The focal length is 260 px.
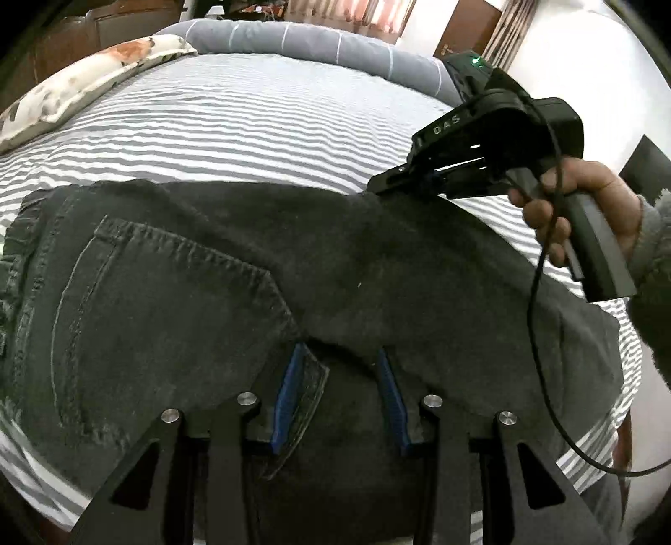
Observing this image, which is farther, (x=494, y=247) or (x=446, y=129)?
(x=494, y=247)

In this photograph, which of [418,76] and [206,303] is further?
[418,76]

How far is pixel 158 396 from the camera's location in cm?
9.0

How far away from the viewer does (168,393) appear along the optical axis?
9.4 cm

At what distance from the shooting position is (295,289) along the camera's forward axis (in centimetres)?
13.9

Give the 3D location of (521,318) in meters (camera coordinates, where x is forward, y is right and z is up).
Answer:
(0.173, 0.153, -0.029)

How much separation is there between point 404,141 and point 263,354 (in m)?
0.333

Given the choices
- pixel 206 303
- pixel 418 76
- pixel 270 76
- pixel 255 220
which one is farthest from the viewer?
pixel 418 76

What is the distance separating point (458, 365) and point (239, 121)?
1.011 feet

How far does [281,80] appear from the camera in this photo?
0.372m

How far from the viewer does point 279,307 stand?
13.2 centimetres

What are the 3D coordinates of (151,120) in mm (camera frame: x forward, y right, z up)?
(205, -225, 198)

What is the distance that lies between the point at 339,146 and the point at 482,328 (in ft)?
0.725

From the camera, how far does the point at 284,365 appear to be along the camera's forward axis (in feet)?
0.319

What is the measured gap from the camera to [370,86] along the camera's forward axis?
520 millimetres

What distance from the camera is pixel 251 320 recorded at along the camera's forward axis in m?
0.125

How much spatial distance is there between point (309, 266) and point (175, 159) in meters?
0.161
